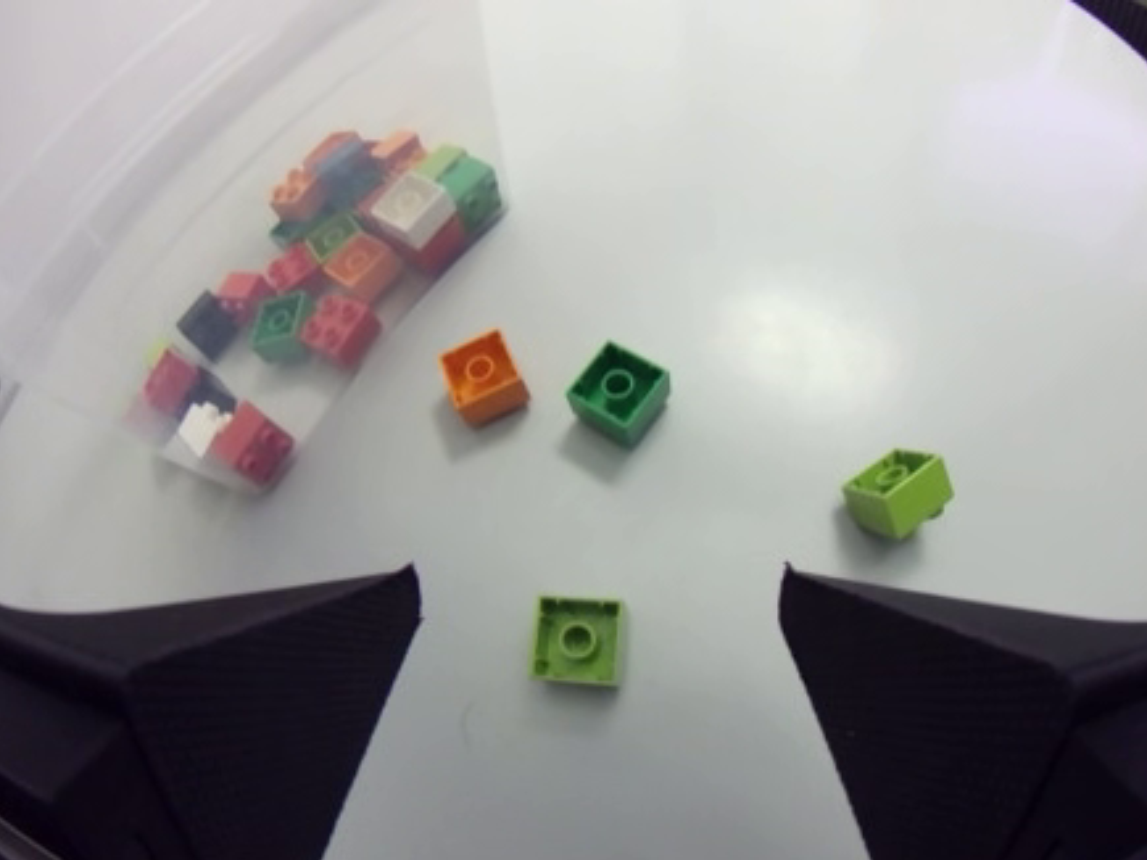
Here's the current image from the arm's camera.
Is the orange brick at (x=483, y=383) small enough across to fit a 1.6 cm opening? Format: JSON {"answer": false}
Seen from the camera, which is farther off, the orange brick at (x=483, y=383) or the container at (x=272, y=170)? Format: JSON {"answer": "orange brick"}
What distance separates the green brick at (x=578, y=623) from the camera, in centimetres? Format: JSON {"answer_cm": 20.6}
